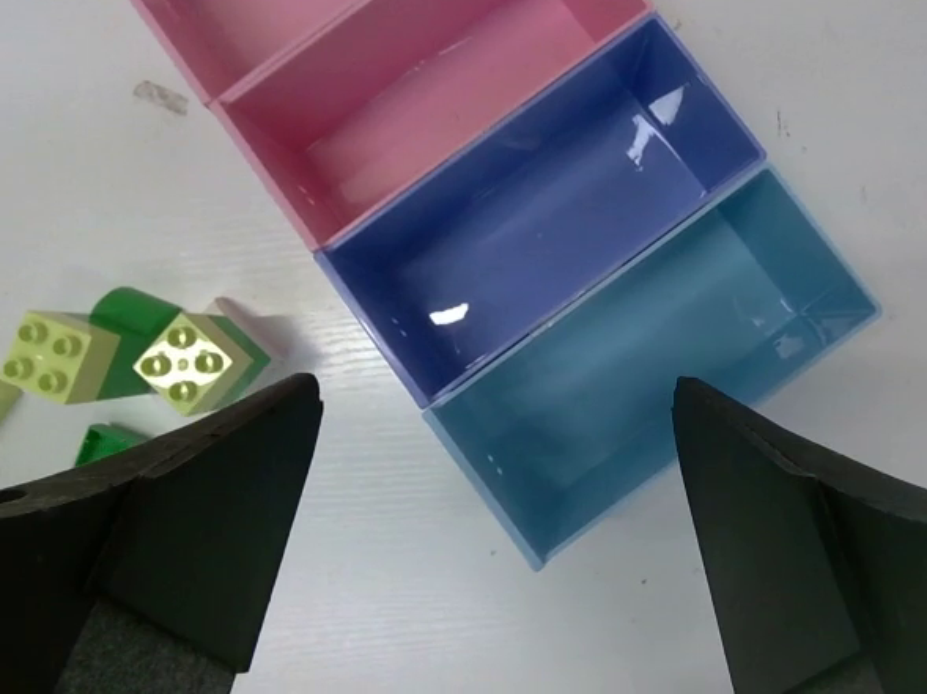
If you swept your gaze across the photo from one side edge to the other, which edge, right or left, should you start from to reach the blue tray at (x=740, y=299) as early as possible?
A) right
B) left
A) right

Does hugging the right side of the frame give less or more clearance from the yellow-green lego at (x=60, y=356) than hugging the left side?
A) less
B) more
B) more

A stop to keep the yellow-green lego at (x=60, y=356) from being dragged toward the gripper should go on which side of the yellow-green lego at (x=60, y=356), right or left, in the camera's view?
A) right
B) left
A) right

